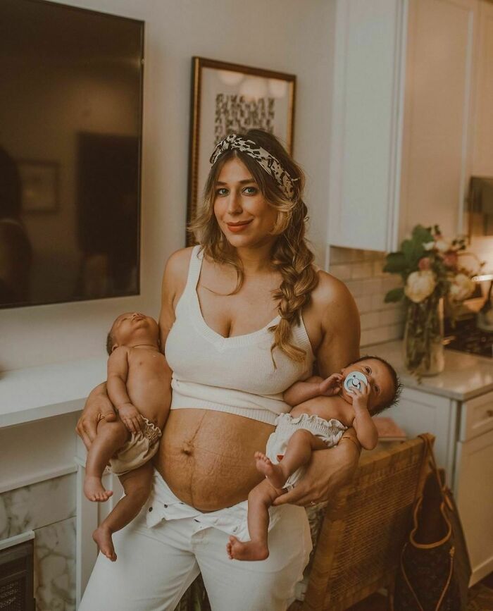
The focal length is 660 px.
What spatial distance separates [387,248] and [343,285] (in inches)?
52.6

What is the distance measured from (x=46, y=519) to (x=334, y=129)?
2002 mm

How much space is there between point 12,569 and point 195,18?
196 centimetres

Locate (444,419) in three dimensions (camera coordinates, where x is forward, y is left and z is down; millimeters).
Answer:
(2729, -812, 469)

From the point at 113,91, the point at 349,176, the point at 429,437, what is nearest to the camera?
the point at 113,91

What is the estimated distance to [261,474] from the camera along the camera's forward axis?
1488mm

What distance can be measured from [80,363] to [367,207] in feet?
4.66

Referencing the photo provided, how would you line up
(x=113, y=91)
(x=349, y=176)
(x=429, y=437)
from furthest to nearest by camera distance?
(x=349, y=176), (x=429, y=437), (x=113, y=91)

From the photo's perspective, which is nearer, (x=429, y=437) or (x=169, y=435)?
(x=169, y=435)

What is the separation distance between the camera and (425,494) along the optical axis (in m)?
2.47

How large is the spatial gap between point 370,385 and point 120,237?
3.35 ft

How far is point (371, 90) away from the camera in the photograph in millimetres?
2848

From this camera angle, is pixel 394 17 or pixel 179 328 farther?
pixel 394 17

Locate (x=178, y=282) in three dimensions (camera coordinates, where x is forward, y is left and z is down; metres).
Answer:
(1.65, 0.17, -0.06)

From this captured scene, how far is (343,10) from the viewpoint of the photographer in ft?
9.55

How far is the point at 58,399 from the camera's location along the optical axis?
1.87 metres

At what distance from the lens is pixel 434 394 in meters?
2.75

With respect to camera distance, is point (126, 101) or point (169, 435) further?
point (126, 101)

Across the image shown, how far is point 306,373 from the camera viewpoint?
61.1 inches

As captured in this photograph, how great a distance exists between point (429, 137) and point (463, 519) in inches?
64.8

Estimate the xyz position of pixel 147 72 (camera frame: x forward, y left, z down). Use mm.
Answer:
(2303, 343, -808)

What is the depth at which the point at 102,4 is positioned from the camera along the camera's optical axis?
2.13m

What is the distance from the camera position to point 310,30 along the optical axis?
2.85 metres
